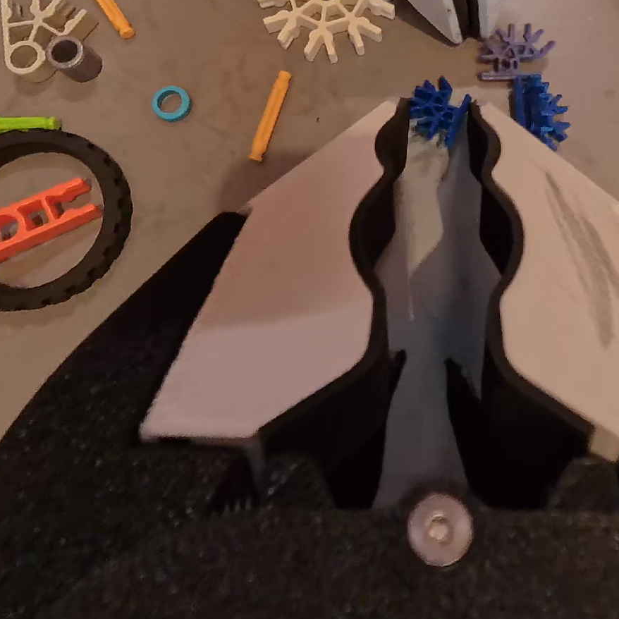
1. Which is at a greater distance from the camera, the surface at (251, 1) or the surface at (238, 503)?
surface at (251, 1)
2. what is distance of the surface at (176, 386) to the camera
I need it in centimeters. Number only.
7.8
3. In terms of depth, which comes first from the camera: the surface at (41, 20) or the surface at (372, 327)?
surface at (372, 327)
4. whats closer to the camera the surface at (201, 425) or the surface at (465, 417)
surface at (201, 425)
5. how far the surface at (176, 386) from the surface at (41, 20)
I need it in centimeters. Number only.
12.8
